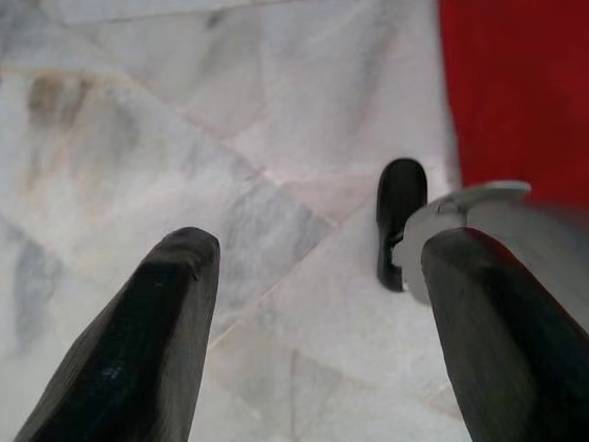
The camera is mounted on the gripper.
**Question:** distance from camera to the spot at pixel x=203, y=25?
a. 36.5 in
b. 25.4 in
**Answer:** b.

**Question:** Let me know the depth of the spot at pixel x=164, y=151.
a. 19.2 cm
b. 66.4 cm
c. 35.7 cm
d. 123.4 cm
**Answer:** b.

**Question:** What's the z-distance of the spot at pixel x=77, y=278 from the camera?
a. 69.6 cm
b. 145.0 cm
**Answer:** a.

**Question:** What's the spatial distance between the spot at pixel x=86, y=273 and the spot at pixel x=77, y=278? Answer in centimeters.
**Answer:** 1.9 cm

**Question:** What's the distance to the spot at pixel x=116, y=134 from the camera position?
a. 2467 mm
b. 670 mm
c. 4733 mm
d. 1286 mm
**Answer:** b.

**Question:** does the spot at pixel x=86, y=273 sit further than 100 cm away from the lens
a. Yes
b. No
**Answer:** b.

